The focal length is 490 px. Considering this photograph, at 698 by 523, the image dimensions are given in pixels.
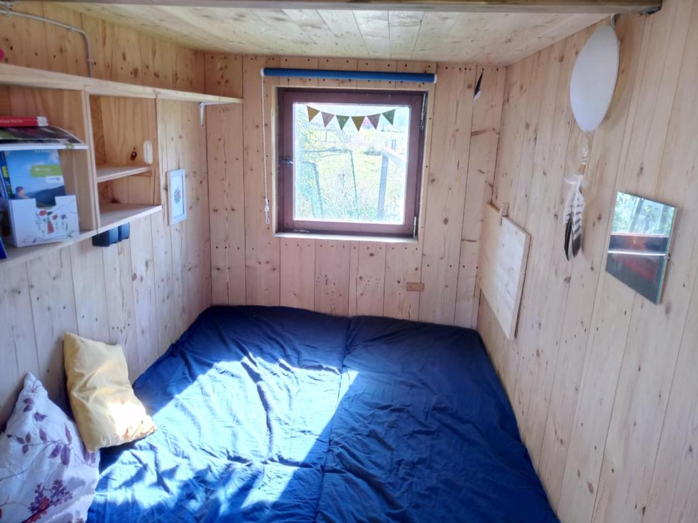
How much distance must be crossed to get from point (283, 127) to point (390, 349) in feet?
5.22

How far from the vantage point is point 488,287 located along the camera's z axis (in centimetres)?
285

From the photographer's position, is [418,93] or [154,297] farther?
[418,93]

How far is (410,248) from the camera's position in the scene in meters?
3.20

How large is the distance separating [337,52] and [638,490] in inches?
95.6

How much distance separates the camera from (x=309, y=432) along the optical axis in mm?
2141

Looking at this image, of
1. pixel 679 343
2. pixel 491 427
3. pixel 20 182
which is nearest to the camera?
pixel 679 343

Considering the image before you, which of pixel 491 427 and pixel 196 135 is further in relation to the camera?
pixel 196 135

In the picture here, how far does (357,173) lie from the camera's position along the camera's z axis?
3.24 m

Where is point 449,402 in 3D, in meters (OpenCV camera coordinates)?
(0.49, 0.69, 2.38)

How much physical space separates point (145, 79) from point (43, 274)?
1.13 m

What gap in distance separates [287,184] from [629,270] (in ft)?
7.74

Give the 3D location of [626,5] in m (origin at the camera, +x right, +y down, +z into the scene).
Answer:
(0.68, -0.63, 1.19)

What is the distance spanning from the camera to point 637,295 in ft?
4.17

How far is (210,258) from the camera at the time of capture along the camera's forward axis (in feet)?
10.9

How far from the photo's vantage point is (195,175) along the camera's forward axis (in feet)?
9.91

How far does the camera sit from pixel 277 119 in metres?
3.17

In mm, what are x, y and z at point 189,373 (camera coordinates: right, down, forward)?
(-830, 585, 2535)

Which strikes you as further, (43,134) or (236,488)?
(236,488)

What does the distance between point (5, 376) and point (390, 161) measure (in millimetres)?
2387

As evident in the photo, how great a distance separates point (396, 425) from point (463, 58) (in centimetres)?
196

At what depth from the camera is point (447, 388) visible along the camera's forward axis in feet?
8.21

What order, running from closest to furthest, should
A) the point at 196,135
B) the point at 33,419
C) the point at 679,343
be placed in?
the point at 679,343, the point at 33,419, the point at 196,135
